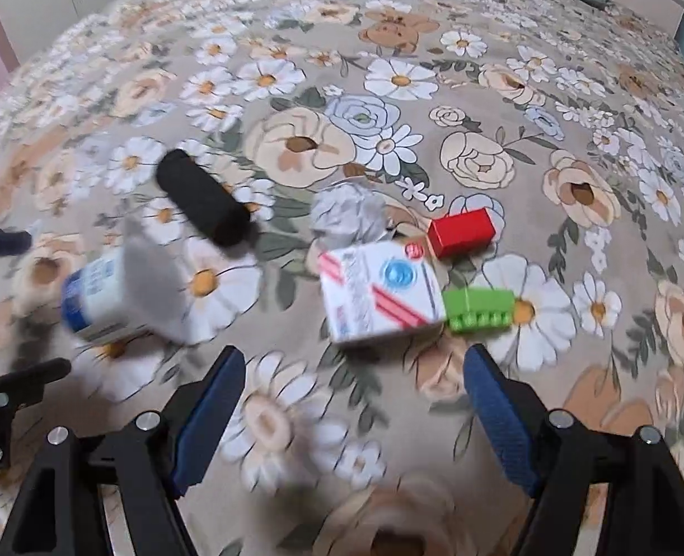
(1) What is the distance between the camera and pixel [308, 170]?
Solution: The camera is 24.6 cm from pixel [308, 170].
(2) Please determine how far apart the green block at [480, 309] and the whole red box at [460, 232] are.
Solution: Estimated: 5.3 cm.
(3) Let me know how far beyond the carton at [379, 292] the whole red box at [460, 232] sits along the viewing direction.
Solution: 4.6 cm.
(4) Work out how far the green block at [480, 309] is from the camera's viewpoint.
Solution: Depth: 17.7 cm.
(5) How much farther from the viewer is pixel [365, 153] than pixel [467, 519]?
Solution: Around 11.9 cm deeper.
